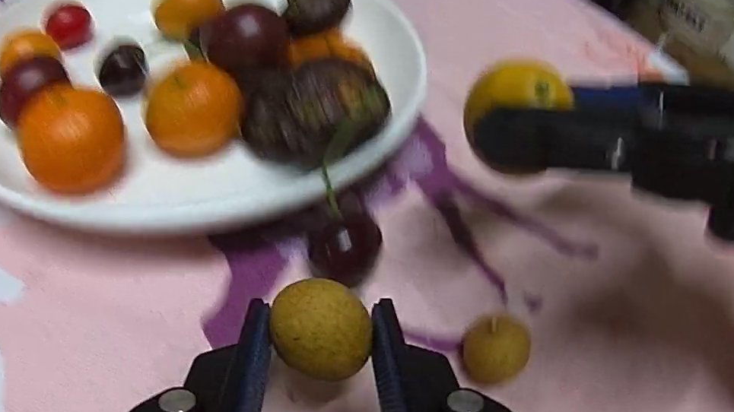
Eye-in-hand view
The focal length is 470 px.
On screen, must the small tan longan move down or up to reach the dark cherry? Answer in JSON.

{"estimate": "up"}

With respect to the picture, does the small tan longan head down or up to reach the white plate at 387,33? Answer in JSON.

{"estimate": "up"}

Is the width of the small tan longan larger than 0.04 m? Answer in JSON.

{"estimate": false}

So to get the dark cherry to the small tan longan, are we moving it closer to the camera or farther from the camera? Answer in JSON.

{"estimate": "closer"}

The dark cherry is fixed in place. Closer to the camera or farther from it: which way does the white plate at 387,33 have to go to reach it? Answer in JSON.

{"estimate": "closer"}

